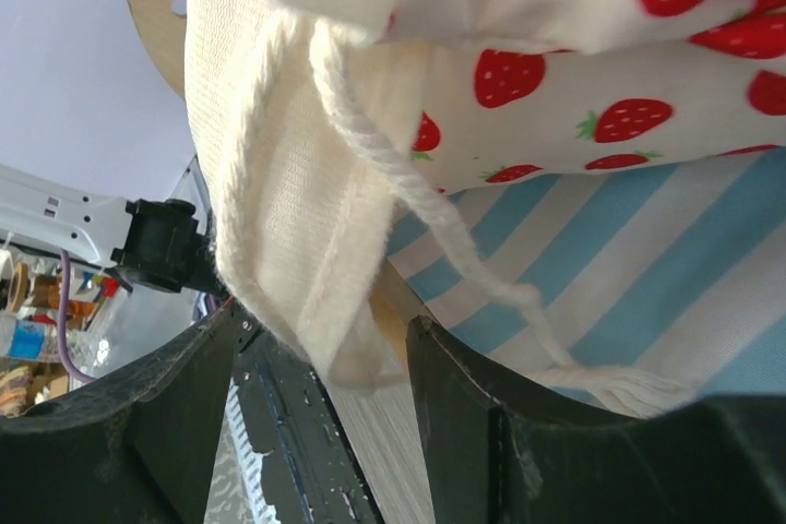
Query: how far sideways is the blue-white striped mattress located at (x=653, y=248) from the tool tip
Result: 0.123m right
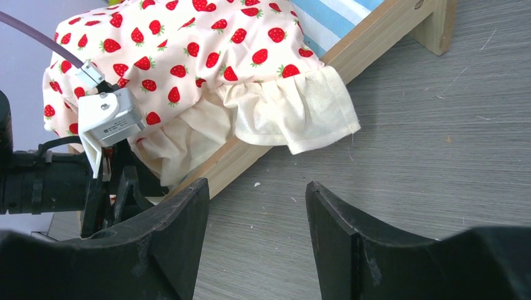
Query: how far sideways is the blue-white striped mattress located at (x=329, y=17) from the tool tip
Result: 0.077m right
